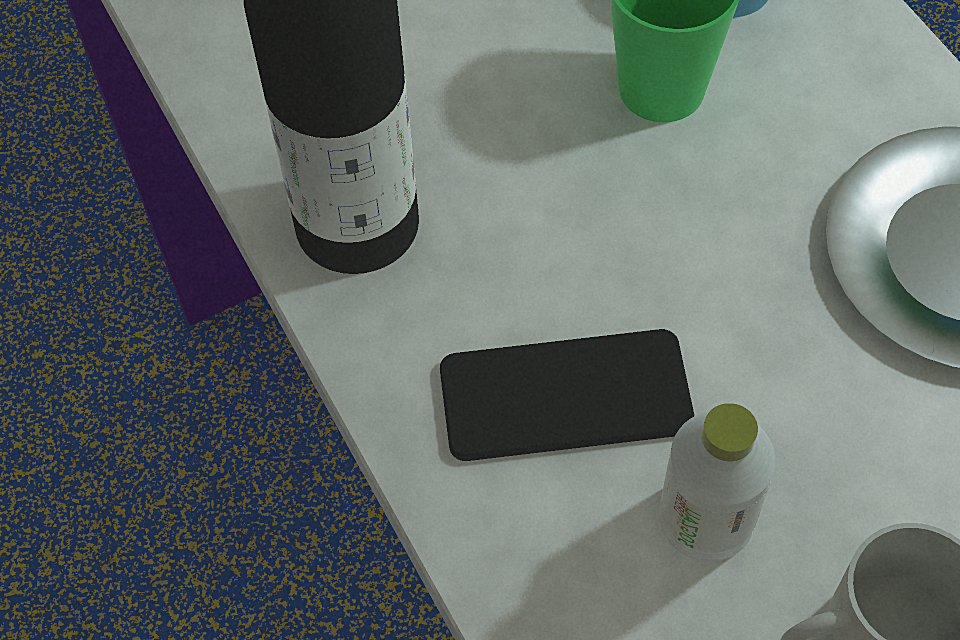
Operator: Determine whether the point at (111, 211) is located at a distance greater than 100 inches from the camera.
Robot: No
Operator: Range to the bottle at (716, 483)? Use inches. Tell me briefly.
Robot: It's roughly 34.0 inches from the lens.
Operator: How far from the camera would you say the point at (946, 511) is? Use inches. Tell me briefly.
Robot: Its depth is about 37.7 inches.
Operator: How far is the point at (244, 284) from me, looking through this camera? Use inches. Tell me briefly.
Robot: 74.8 inches, roughly.
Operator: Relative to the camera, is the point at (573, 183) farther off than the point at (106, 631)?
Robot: No
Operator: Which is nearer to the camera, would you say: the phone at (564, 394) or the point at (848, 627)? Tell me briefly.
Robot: It's the point at (848, 627).
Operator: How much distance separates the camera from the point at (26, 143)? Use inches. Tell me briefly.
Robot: 81.2 inches or so.
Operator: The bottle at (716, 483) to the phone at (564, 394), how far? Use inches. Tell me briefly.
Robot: Estimated: 6.3 inches.
